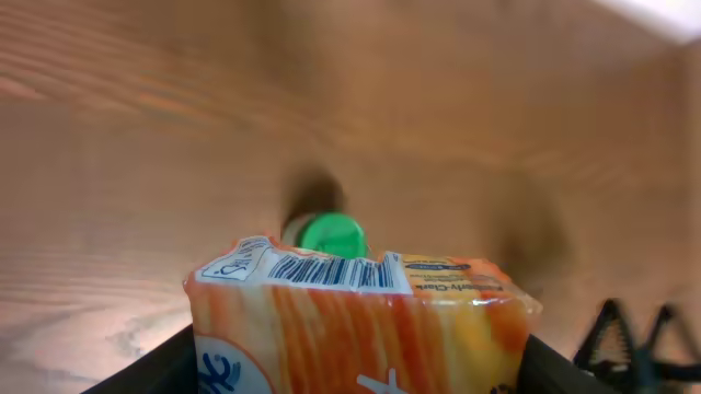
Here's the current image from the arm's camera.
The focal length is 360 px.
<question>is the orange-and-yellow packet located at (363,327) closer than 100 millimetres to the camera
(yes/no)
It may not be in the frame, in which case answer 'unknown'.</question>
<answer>Yes.</answer>
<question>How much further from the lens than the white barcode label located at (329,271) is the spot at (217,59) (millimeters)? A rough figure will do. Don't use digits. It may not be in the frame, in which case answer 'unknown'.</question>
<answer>Three hundred three millimetres.</answer>
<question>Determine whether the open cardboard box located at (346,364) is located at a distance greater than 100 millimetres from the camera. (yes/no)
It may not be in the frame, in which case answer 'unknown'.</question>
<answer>unknown</answer>
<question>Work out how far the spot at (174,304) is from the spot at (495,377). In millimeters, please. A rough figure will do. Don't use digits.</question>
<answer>Three hundred fifty-three millimetres.</answer>
